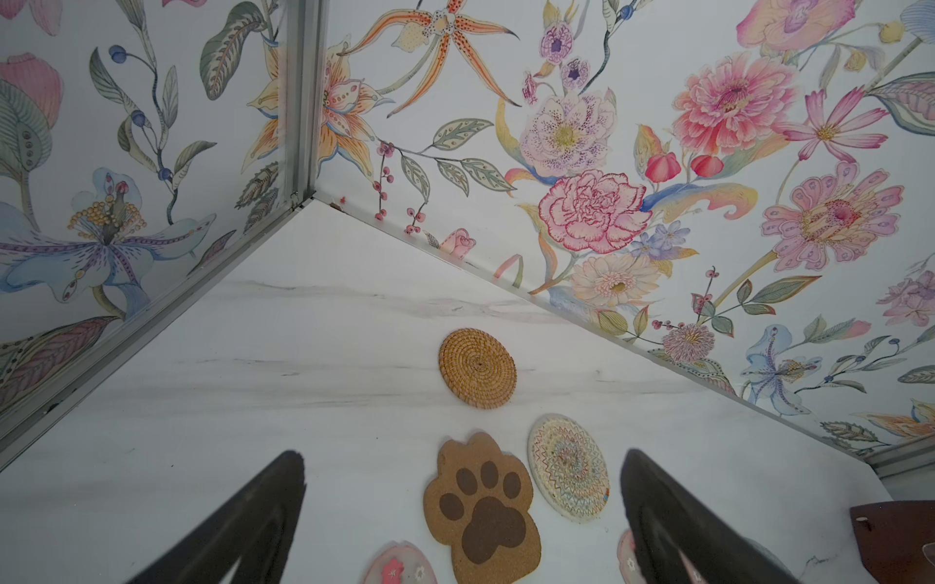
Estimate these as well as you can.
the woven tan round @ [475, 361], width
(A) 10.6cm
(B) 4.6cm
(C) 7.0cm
A
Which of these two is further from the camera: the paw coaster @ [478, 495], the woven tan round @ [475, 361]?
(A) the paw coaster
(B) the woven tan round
B
